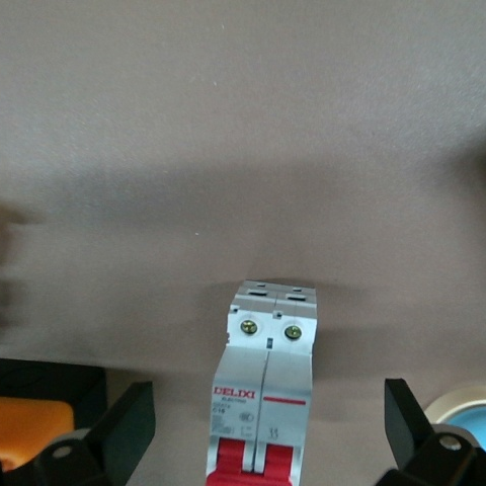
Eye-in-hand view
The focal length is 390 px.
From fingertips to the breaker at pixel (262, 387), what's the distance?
About 3cm straight-line.

